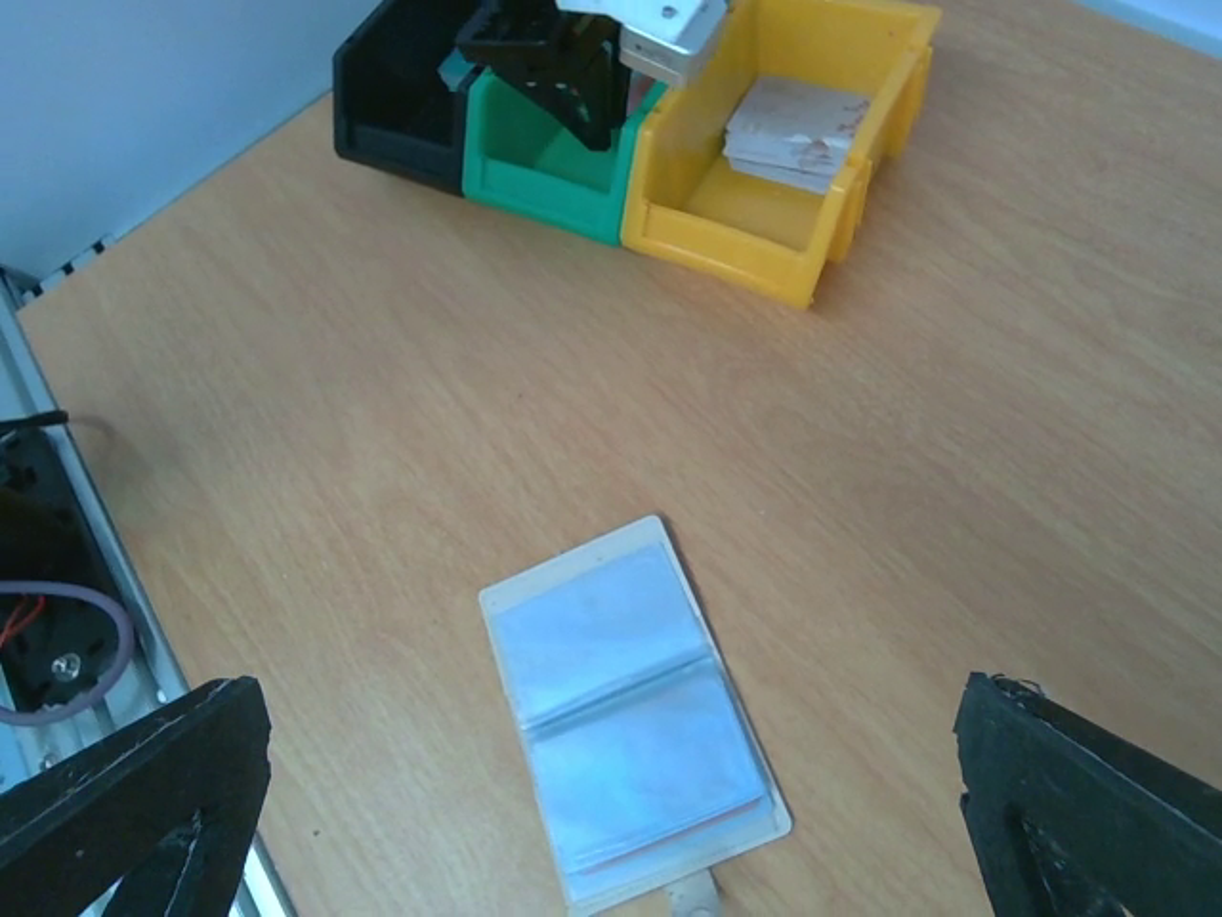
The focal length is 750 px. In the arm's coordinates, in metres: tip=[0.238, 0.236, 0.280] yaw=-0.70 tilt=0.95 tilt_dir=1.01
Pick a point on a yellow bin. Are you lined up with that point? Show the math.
Yellow bin: pixel (766, 256)
Going straight down, the gripper lands at: (724, 814)
Gap right in the picture ≈ 0.044 m
Gap up in the picture ≈ 0.268 m
Picture right, in the arm's axes = (cos(yaw), sin(yaw)) = (cos(-0.70), sin(-0.70)) = (0.765, -0.644)
Picture up, in the arm's axes = (-sin(yaw), cos(yaw)) = (0.644, 0.765)
Move = gap right × picture right + gap up × picture up = 0.044 × (0.765, -0.644) + 0.268 × (0.644, 0.765) = (0.206, 0.177) m
Goal = tip + move = (0.238, 0.236) + (0.206, 0.177) = (0.444, 0.413) m
Length of the move = √(0.206² + 0.177²) = 0.272 m
Lined up (within 0.02 m)? 0.272 ≥ 0.02, so no
